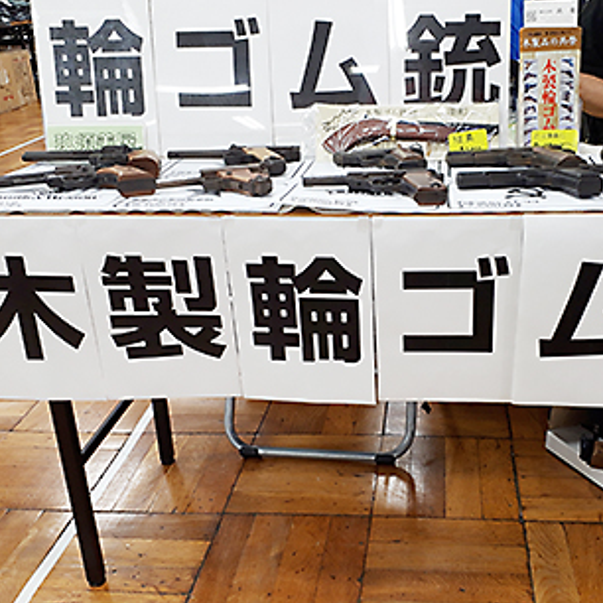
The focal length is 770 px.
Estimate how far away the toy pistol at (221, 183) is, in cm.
117.7
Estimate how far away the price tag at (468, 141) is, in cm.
138.4
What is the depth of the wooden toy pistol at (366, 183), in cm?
114.6
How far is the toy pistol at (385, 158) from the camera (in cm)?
136.3
